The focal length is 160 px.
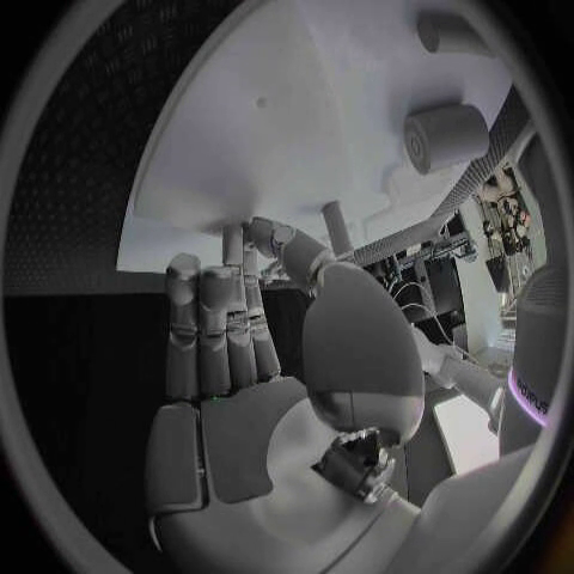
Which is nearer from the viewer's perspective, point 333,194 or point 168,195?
point 168,195

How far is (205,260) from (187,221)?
90 millimetres

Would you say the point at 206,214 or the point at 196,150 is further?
the point at 206,214

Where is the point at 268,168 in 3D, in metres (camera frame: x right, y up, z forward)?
(-0.007, 0.050, 0.076)

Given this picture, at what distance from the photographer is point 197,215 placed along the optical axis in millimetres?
91

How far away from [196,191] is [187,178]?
0.01m

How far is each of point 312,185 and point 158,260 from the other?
162 millimetres

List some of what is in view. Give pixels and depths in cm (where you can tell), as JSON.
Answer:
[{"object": "thicker cylinder", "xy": [445, 136]}, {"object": "short upright peg", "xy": [339, 225], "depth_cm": 11.9}]

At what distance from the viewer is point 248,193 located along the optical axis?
89 mm

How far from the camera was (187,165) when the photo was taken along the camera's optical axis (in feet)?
0.19

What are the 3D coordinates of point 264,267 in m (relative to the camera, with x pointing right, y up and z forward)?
(-0.030, 0.027, 0.275)

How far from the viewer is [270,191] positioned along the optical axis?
0.309 feet

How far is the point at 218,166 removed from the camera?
0.214 ft

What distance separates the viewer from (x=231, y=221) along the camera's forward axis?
0.364 ft

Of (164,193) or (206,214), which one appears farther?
(206,214)

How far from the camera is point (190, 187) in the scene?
0.07 m

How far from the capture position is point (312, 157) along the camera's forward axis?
3.04 inches

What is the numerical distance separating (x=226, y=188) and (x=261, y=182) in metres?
0.02
